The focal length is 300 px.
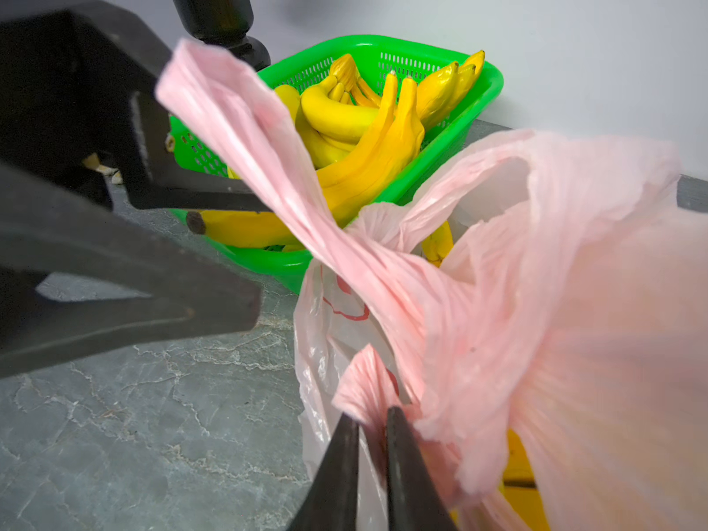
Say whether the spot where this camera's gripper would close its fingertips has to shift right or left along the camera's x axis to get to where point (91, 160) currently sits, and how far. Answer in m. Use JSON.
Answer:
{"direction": "left", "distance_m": 0.096}

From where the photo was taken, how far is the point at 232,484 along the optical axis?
0.704ft

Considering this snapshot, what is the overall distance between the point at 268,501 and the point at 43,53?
0.776ft

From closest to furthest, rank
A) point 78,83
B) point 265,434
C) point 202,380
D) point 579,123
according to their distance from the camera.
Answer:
point 78,83
point 265,434
point 202,380
point 579,123

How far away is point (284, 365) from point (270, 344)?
0.024 metres

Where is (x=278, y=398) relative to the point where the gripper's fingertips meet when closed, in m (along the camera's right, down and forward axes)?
(-0.066, 0.051, 0.149)

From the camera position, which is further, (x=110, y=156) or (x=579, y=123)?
(x=579, y=123)

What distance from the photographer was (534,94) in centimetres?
40.9

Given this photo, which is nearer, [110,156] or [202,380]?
[110,156]

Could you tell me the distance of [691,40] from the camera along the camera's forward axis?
0.975 feet

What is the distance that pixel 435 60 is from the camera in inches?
14.83

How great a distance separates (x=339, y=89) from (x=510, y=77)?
0.251 meters

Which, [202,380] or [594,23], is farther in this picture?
[594,23]

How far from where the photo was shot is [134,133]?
0.306ft

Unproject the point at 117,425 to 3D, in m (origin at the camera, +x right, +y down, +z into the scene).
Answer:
(-0.184, 0.116, 0.246)

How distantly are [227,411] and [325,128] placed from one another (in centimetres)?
26.3

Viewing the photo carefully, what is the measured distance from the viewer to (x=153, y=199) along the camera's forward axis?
0.358ft

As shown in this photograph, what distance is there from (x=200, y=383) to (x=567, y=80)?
0.540 metres

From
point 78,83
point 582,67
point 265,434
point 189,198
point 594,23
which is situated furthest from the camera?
point 582,67

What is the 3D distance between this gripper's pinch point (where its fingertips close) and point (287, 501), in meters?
0.156

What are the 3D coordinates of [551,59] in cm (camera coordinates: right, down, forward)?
(26.4, -25.6, 37.6)

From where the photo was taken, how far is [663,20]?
301mm

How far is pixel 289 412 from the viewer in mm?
238

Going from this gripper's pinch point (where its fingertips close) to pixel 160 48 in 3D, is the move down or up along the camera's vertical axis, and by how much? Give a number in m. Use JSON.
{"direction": "up", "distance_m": 0.107}

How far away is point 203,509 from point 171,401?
82 mm

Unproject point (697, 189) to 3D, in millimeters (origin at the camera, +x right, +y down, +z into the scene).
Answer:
(416, -86, 335)

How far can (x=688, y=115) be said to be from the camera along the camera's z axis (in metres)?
0.331
